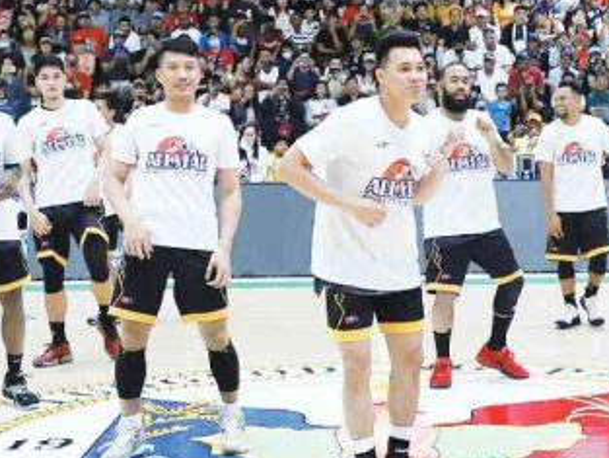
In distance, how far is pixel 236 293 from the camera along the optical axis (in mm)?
12167

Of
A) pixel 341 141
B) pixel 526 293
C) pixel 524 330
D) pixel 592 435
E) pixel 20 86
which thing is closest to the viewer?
pixel 341 141

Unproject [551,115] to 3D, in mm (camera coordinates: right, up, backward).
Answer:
(3240, 1480, -17025)

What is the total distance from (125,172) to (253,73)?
38.8 ft

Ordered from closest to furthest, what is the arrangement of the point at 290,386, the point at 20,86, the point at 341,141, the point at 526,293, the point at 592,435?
the point at 341,141, the point at 592,435, the point at 290,386, the point at 526,293, the point at 20,86

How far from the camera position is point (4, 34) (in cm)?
1899

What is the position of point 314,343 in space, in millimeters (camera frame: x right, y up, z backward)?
(68, -788, -8982)

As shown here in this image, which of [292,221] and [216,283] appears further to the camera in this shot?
[292,221]

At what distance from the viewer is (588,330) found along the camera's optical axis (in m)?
9.37

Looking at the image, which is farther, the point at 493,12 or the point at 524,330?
the point at 493,12

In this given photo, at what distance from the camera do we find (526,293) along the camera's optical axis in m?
11.7

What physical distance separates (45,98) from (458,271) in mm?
2771

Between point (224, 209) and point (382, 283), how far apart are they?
1098 mm

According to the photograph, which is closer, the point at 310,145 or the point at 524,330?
the point at 310,145

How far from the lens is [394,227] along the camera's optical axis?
4853 millimetres

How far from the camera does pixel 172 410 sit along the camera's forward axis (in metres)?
6.68

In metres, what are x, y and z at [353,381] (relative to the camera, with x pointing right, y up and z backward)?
(0.18, -0.56, -4.80)

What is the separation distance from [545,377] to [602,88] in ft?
31.4

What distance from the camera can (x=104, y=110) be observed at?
9.41m

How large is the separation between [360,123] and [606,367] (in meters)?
3.56

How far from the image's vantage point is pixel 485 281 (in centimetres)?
1280

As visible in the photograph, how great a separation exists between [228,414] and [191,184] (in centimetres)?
102

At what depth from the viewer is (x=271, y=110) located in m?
16.2
